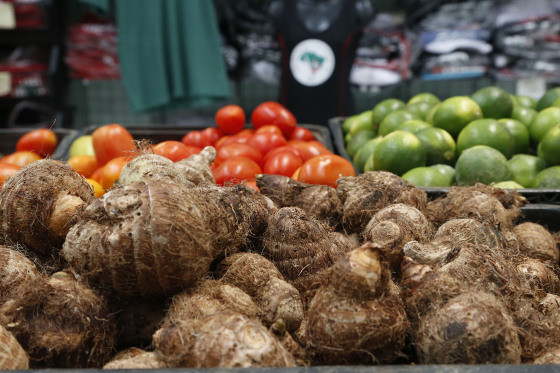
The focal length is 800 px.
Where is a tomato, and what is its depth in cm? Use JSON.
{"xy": [325, 170], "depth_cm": 85.0}
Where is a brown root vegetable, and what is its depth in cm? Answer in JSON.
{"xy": [160, 234], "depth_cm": 59.3}
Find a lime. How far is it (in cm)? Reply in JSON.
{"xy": [486, 136], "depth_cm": 92.2}
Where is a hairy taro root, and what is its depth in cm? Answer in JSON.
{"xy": [374, 197], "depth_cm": 73.7}
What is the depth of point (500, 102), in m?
1.001
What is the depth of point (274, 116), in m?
1.094
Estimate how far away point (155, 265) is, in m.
0.595
